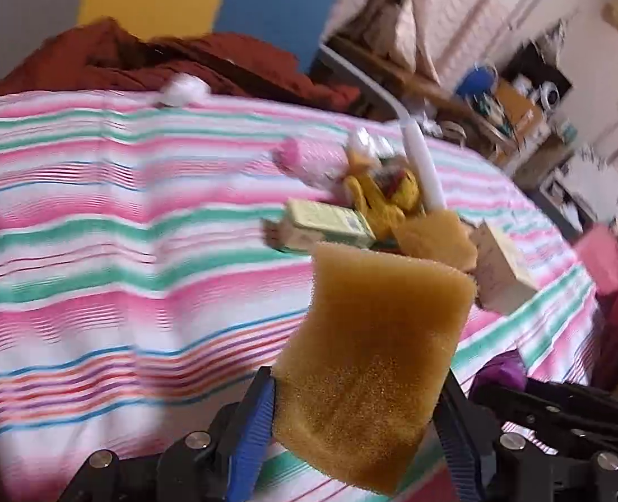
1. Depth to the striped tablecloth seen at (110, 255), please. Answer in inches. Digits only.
7.6
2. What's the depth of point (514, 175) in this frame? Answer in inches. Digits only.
92.1
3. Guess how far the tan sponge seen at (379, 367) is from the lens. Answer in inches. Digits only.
3.5
